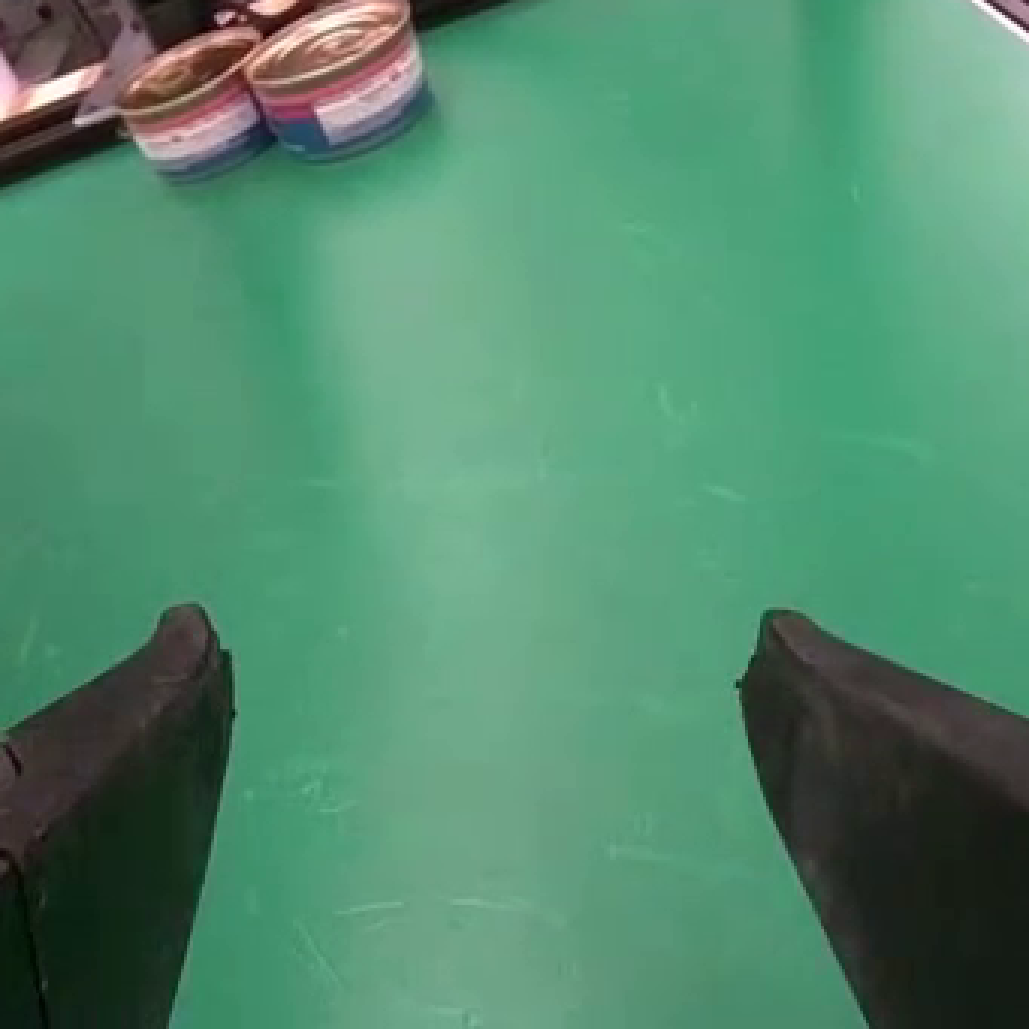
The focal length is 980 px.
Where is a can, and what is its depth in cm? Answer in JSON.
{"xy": [336, 73], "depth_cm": 45.0}
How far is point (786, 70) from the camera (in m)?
0.398
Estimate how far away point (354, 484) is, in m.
0.314
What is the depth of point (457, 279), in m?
0.375
